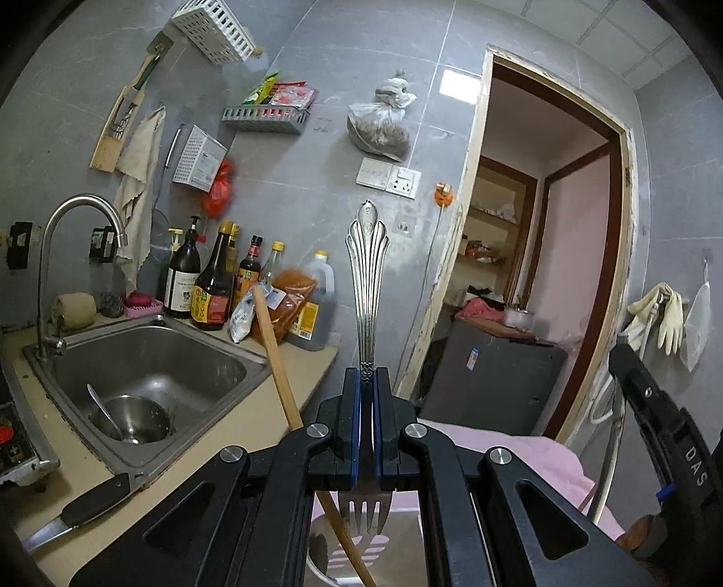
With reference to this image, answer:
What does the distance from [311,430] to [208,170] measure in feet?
2.559

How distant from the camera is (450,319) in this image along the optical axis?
200.2cm

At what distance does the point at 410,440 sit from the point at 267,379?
456 mm

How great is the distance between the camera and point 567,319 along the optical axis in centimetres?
121.8

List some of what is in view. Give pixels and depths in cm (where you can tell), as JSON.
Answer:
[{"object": "steel sink", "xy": [149, 375], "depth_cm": 48.6}, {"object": "wooden stick", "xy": [282, 375]}, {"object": "tap", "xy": [43, 271]}, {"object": "white slotted utensil holder", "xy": [404, 553]}, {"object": "doorway", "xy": [533, 271], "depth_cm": 173.4}, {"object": "knife", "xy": [86, 505]}]

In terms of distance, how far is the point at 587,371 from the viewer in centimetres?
78.3

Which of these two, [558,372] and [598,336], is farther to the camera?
[558,372]

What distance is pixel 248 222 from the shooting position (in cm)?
76.8

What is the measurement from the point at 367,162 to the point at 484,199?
1643mm

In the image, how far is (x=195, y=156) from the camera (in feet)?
1.783

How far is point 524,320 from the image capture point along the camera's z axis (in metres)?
1.402

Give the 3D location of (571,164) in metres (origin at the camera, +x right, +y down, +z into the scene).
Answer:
(1.397, -0.942, 1.282)

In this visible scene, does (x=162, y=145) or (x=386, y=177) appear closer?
(x=162, y=145)

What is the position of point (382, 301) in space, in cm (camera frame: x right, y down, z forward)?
(5.5, -0.8, 76.8)

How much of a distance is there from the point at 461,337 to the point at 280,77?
1.453 m

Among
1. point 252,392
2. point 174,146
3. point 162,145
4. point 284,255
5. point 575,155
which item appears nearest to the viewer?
point 252,392

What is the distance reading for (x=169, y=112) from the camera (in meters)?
0.431

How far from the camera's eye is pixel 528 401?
115.1 centimetres
